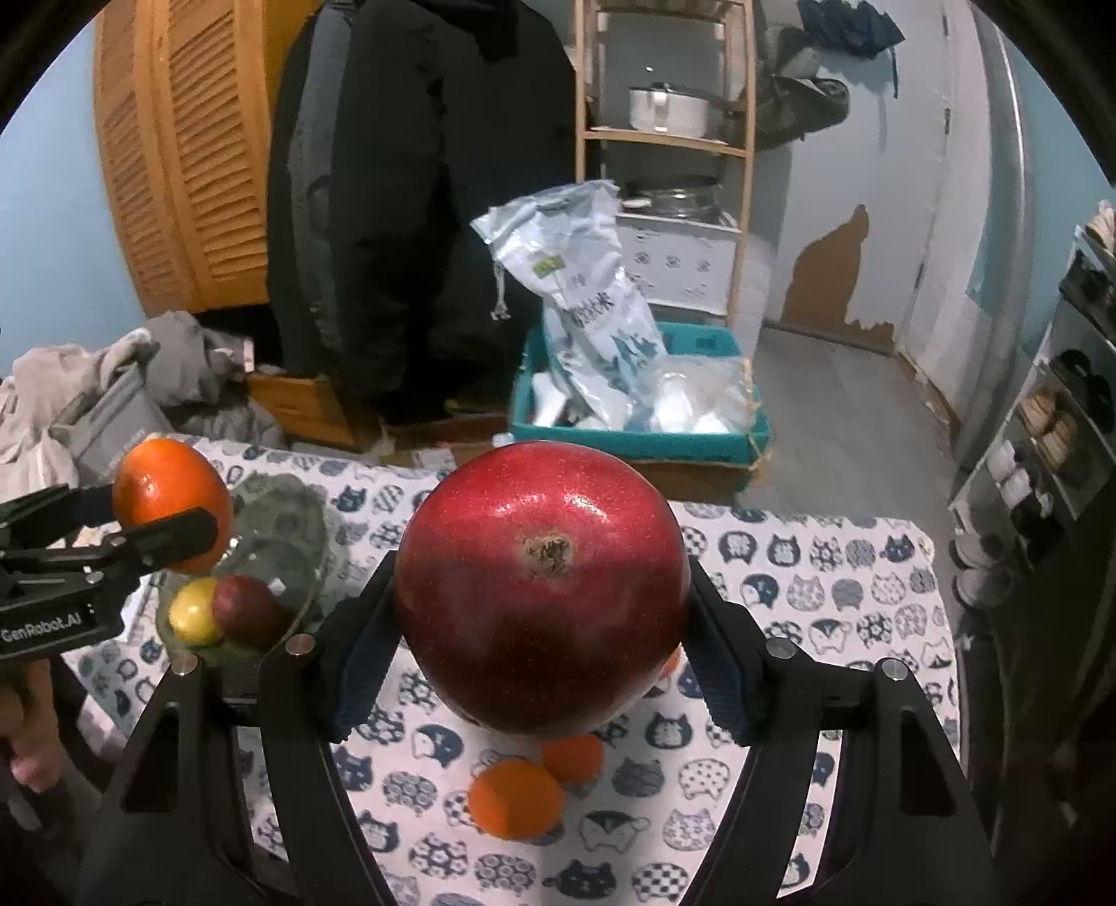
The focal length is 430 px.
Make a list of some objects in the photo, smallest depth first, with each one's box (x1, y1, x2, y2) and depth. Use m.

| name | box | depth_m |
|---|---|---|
| yellow fruit | [168, 577, 221, 645] | 0.289 |
| dark red fruit | [212, 575, 294, 651] | 0.293 |
| black coat | [329, 0, 575, 409] | 0.453 |
| silver metal pot | [629, 82, 723, 139] | 0.528 |
| white plastic bag | [472, 181, 665, 430] | 0.532 |
| white plastic bag | [628, 355, 758, 435] | 0.553 |
| white storage box | [617, 212, 739, 317] | 0.660 |
| silver metal pot | [621, 174, 721, 223] | 0.677 |
| teal plastic basket | [510, 322, 771, 466] | 0.701 |

